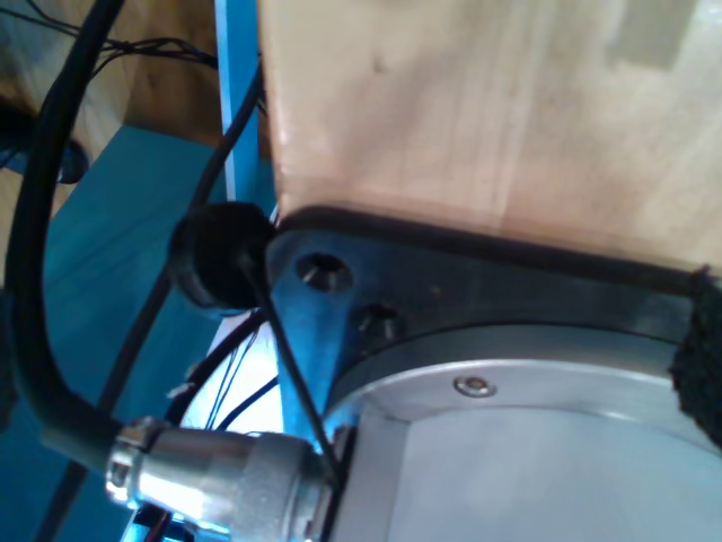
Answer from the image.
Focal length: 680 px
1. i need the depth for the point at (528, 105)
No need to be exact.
About 11 cm.
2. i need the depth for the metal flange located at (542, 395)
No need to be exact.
About 13 cm.
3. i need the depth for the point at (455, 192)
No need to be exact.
About 12 cm.
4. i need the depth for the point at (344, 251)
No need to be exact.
About 13 cm.
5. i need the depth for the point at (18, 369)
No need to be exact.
About 17 cm.
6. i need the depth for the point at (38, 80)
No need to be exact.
About 123 cm.
